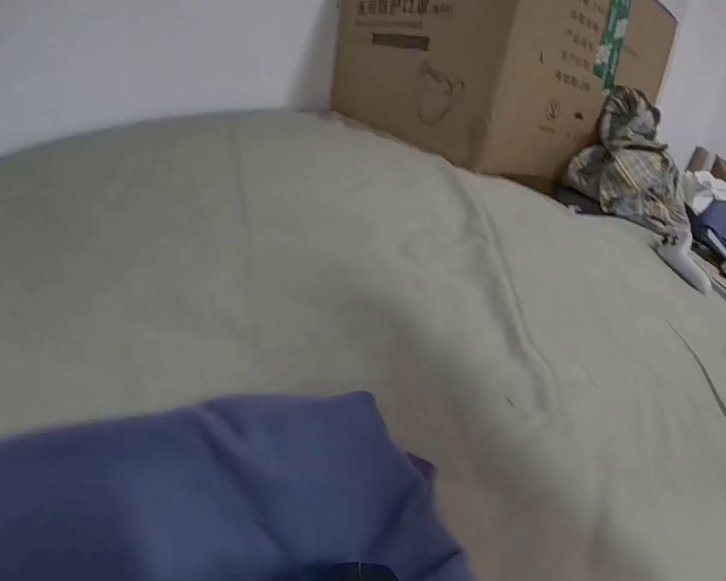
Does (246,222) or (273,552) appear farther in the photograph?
(246,222)

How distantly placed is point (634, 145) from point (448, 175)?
15.52 inches

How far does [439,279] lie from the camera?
1.105 ft

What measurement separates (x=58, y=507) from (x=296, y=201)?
0.371 m

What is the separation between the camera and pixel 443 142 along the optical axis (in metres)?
0.752

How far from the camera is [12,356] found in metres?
0.204

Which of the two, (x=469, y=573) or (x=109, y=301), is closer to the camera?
(x=469, y=573)

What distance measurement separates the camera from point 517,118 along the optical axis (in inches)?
26.27

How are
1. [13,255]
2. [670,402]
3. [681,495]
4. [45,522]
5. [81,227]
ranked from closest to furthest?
[45,522] → [681,495] → [670,402] → [13,255] → [81,227]

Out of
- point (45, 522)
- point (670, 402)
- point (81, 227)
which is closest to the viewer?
point (45, 522)

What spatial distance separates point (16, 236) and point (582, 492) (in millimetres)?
539

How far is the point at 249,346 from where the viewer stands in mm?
239

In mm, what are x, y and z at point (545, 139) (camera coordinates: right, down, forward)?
(338, -301, 721)

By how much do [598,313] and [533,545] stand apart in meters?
0.254

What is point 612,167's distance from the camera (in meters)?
0.640

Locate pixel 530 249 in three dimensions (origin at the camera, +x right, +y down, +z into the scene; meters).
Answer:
(0.180, -0.050, 0.428)

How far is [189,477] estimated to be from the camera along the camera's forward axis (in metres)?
0.144

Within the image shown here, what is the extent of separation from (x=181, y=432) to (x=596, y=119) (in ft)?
2.997

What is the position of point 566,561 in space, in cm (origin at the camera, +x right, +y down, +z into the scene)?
(9.4, 11.6, 14.3)

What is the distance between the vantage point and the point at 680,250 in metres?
0.527

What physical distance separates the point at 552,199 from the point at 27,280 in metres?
0.706

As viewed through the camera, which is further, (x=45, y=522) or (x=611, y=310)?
(x=611, y=310)

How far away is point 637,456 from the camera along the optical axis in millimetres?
203
